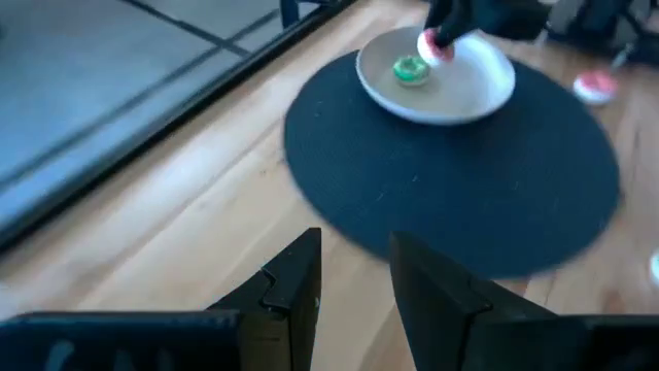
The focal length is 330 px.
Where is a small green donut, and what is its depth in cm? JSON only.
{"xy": [410, 67], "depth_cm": 44.1}
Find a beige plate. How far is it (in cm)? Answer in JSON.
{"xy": [467, 88], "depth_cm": 43.9}
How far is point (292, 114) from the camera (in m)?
0.420
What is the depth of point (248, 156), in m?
0.382
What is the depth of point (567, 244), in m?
0.314
